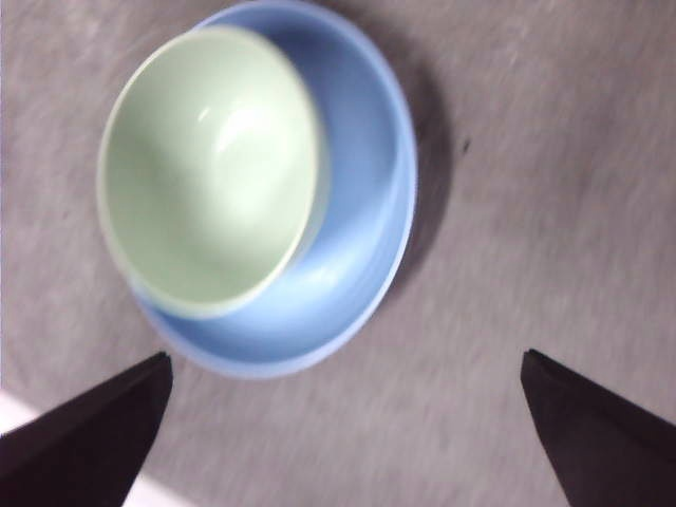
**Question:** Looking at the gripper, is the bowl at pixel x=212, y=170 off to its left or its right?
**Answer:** Left.

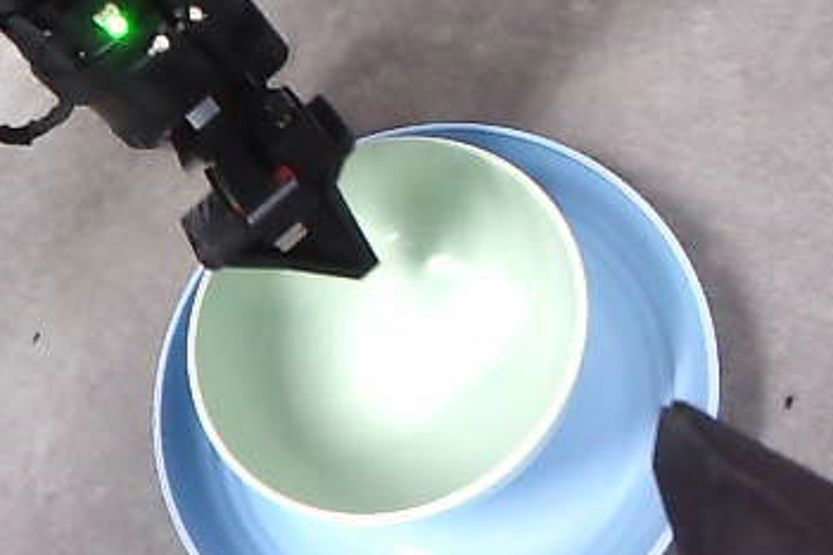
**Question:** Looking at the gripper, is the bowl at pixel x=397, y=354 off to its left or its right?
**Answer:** Right.

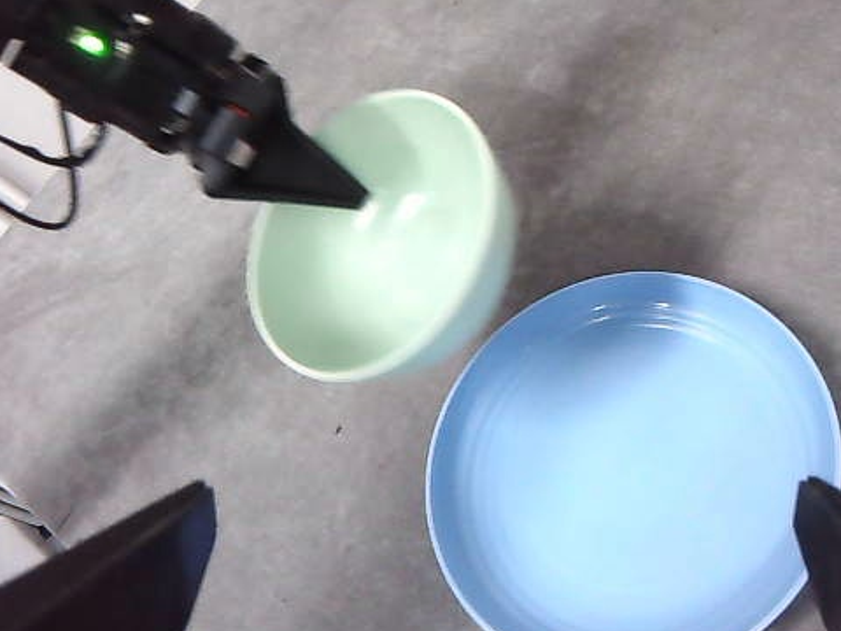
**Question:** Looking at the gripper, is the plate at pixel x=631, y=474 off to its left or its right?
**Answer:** Right.

